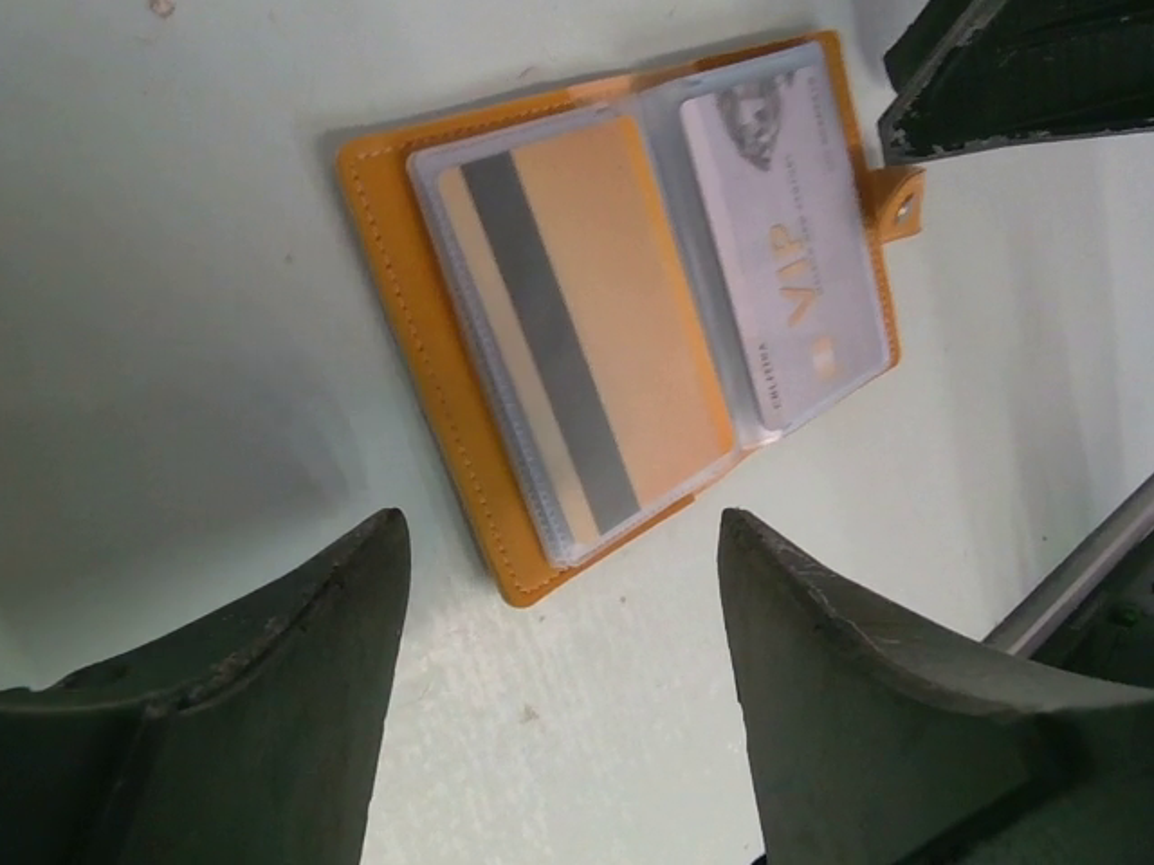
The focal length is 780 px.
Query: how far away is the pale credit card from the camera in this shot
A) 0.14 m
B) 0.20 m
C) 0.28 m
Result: B
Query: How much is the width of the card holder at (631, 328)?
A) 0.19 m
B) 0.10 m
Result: B
